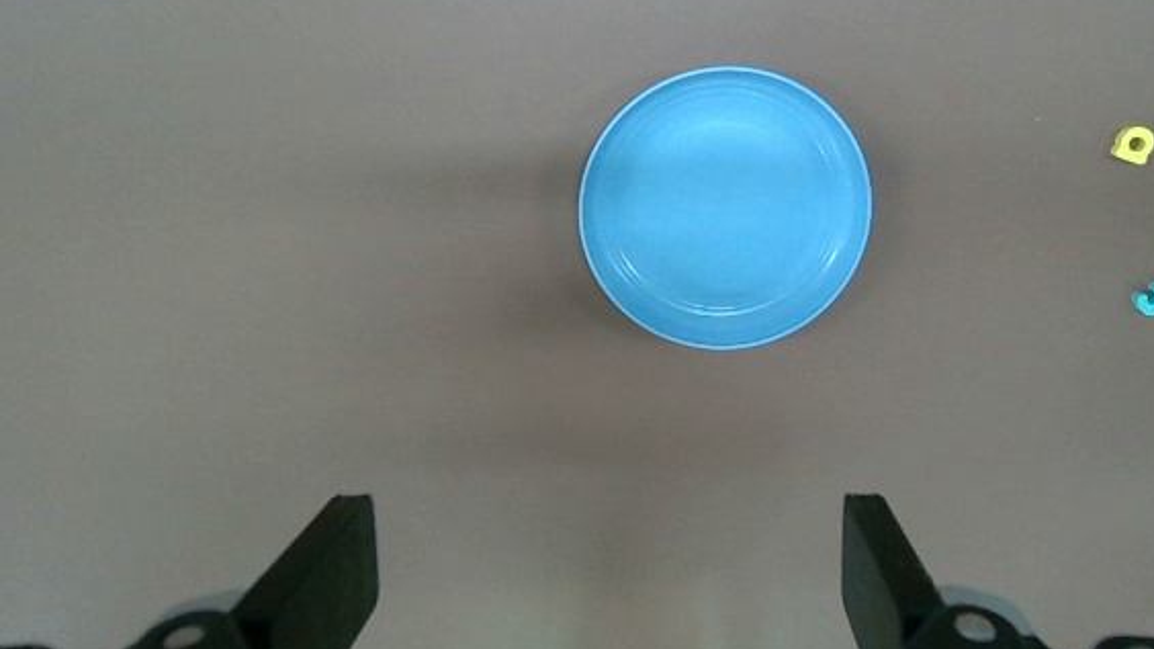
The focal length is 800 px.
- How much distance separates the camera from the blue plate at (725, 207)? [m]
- 0.555 m.
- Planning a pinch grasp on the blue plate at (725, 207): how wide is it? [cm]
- 19.8 cm.
